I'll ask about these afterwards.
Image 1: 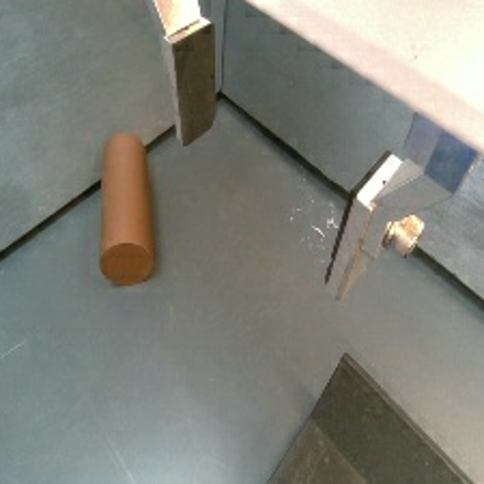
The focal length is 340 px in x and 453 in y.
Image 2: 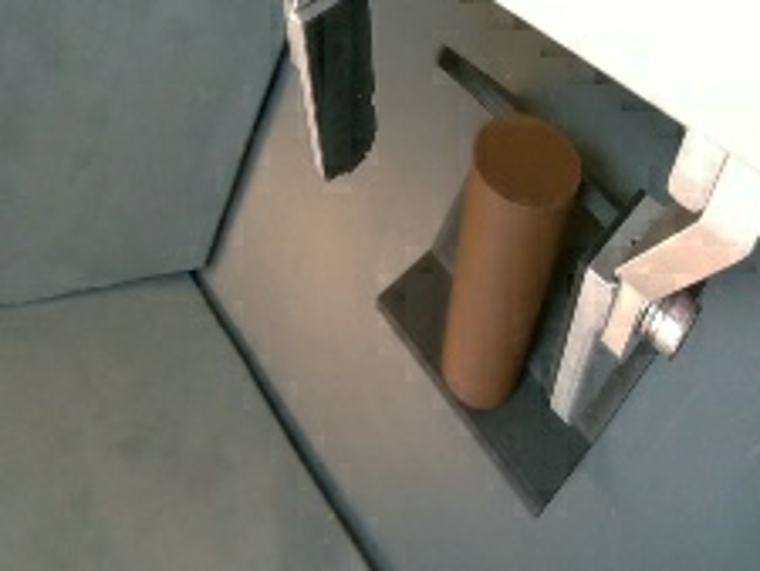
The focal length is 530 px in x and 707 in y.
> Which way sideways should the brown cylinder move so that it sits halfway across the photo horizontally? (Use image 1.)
right
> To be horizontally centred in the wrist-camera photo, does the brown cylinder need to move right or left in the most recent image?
left
